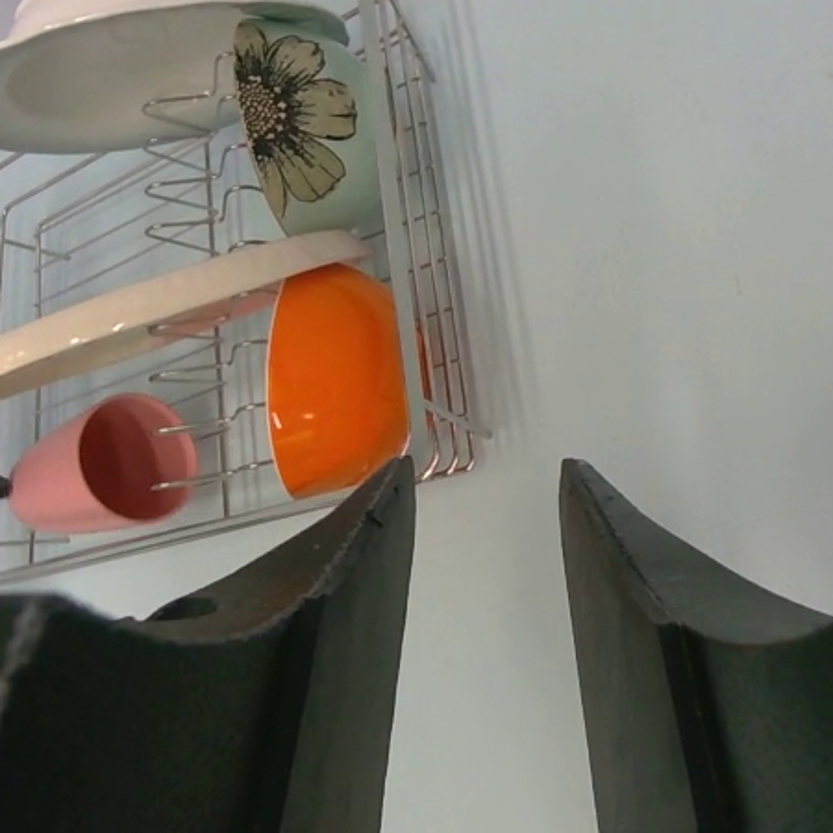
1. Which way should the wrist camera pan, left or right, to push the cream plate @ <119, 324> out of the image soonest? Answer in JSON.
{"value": "right"}
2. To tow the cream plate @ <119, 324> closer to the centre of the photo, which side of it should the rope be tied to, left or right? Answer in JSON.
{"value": "right"}
